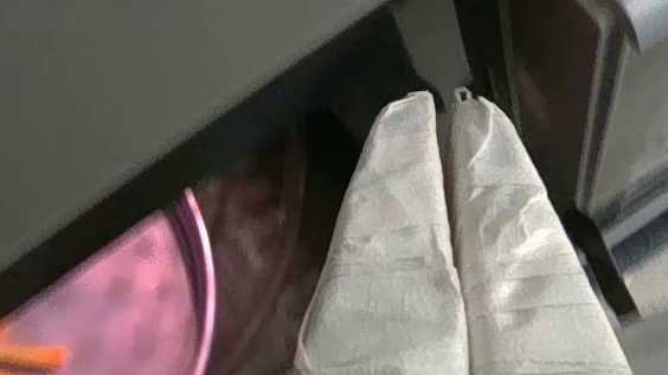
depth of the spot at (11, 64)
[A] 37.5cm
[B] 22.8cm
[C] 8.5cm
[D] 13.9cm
D
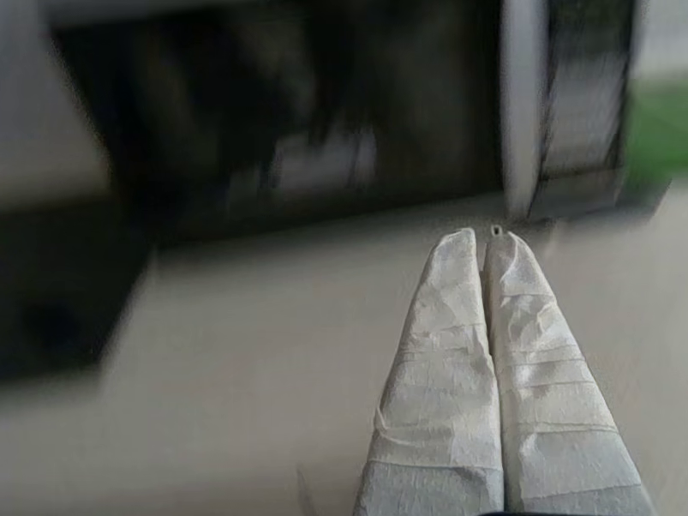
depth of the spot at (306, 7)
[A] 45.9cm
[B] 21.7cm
A
